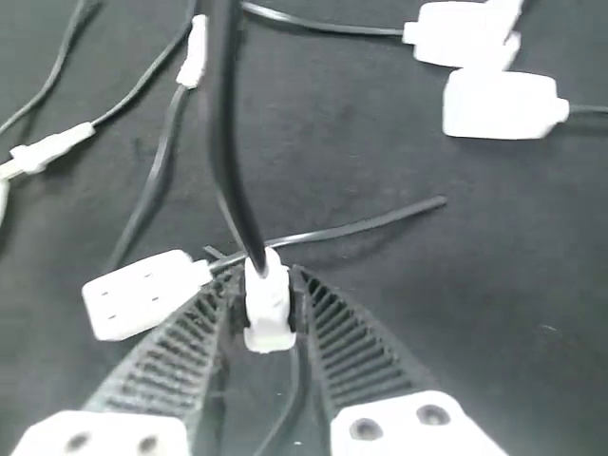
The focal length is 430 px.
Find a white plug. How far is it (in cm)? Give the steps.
Pixel: (267, 306)
Edge pixels: (245, 302), (289, 298)
Size in pixels = sqrt((289 - 245)^2 + (302 - 298)^2) = 44 px
Real size: about 1.2 cm
Distance from the camera = focal length * real size / size in pixels = 430 * 1.2 / 44 = 11.7 cm
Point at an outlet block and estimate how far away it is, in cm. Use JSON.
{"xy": [143, 294], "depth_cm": 19.9}
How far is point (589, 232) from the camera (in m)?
0.211
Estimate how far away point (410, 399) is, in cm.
8.0
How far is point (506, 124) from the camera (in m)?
0.217
